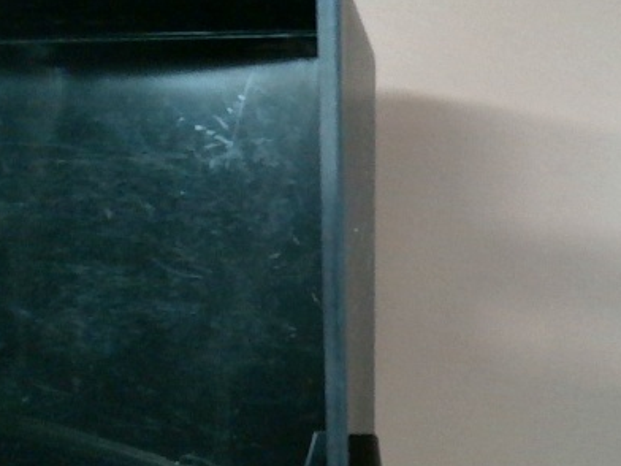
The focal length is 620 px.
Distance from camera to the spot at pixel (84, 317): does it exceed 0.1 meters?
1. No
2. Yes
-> 2
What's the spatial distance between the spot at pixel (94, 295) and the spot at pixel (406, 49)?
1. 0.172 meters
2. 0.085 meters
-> 1
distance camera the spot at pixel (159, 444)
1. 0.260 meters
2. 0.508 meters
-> 1
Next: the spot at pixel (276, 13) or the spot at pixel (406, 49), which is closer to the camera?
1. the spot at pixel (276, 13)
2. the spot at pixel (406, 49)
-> 1
